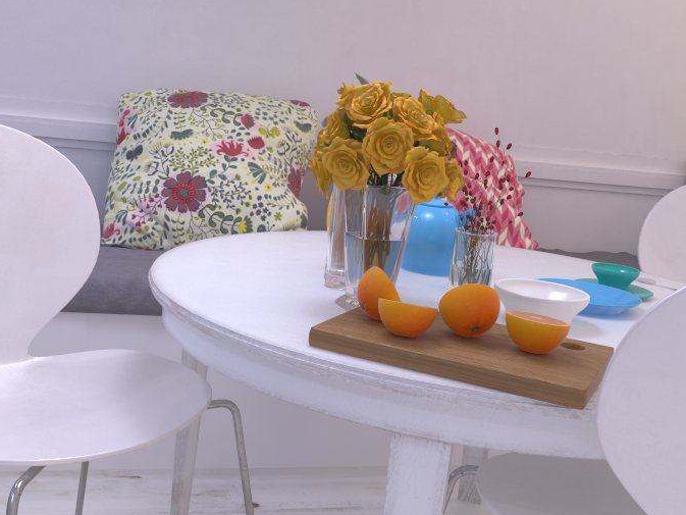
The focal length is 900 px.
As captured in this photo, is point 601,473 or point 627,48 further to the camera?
point 627,48

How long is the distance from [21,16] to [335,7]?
0.94 meters

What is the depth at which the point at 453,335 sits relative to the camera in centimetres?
118

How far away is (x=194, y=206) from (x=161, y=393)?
37.7 inches

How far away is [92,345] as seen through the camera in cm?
211

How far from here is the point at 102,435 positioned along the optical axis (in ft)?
4.21

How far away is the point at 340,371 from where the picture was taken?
1088 mm

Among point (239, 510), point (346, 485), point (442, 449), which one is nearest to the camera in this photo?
point (442, 449)

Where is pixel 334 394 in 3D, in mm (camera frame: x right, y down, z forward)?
(-10, 169, 1126)

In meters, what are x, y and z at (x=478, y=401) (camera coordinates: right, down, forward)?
(0.16, 0.16, 1.04)

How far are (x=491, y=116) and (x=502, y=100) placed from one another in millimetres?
65

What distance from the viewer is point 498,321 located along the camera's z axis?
4.54ft

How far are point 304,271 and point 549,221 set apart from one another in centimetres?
178

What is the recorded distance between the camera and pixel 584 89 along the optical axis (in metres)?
3.12

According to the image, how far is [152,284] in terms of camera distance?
1.42m

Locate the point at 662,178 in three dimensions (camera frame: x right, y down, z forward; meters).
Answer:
(1.15, -0.28, 3.25)

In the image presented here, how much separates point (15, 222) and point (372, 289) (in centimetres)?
68

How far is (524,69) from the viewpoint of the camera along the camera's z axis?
3.05 metres

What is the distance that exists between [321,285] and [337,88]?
1503 millimetres

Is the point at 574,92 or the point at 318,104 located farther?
the point at 574,92

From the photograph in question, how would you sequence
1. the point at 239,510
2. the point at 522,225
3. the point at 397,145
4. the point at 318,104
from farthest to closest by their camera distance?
1. the point at 318,104
2. the point at 522,225
3. the point at 239,510
4. the point at 397,145

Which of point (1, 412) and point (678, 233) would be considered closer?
point (1, 412)

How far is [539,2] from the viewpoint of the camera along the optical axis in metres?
3.01
